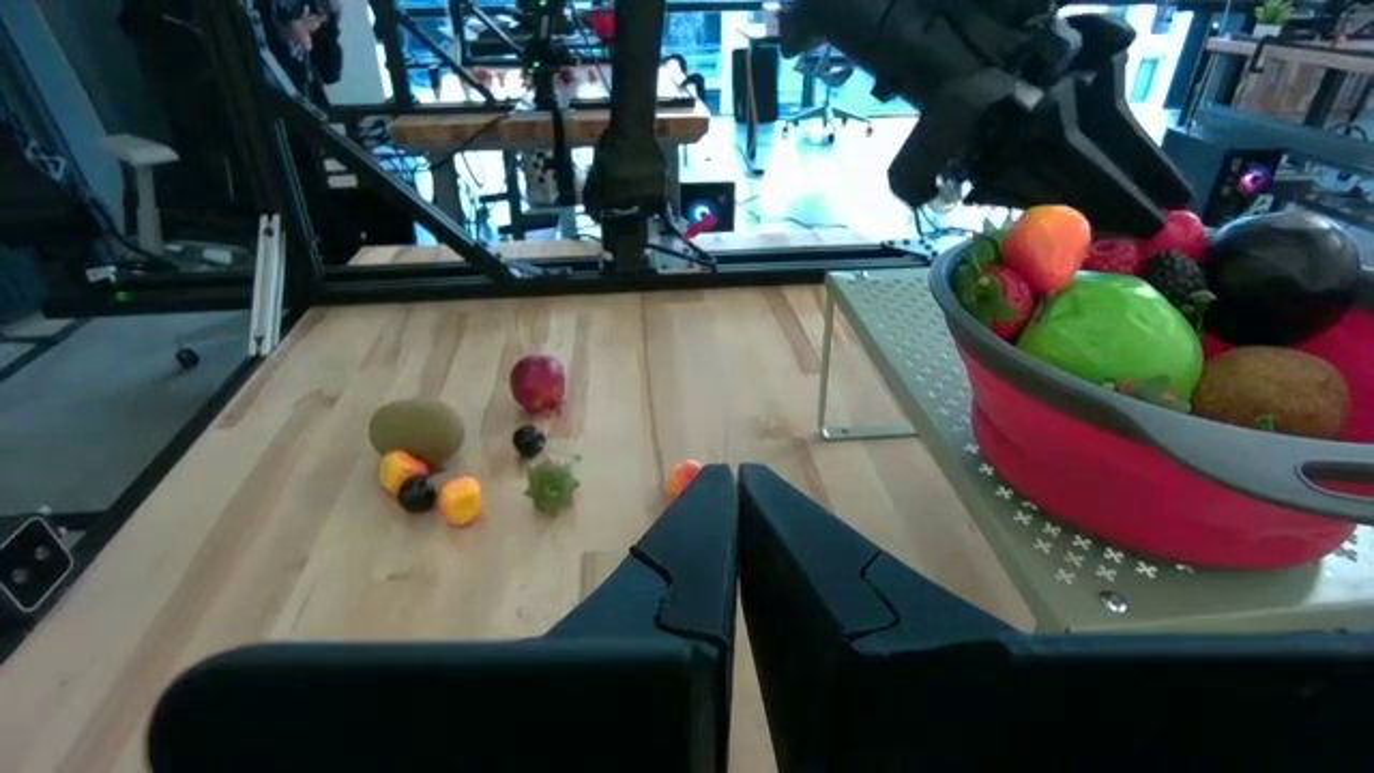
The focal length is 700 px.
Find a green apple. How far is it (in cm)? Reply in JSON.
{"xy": [1108, 331], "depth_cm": 25.5}
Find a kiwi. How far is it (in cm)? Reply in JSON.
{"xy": [417, 426], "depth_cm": 51.1}
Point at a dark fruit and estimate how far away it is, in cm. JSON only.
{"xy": [527, 439], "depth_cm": 53.2}
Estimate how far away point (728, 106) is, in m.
3.665
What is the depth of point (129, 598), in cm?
42.0
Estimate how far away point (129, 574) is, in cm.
43.7
